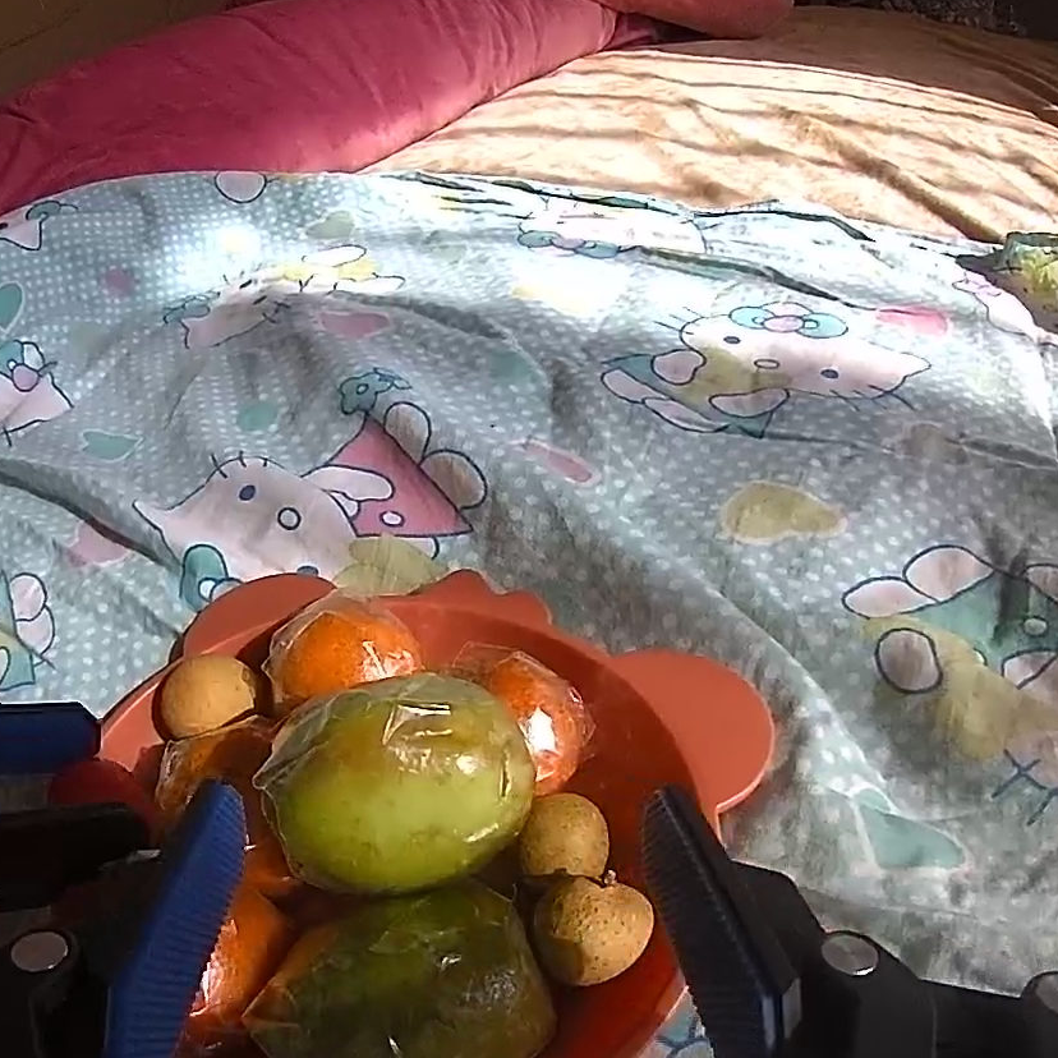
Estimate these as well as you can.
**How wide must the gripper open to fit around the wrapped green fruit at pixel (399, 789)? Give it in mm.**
48

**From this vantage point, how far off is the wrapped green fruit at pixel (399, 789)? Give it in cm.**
12.9

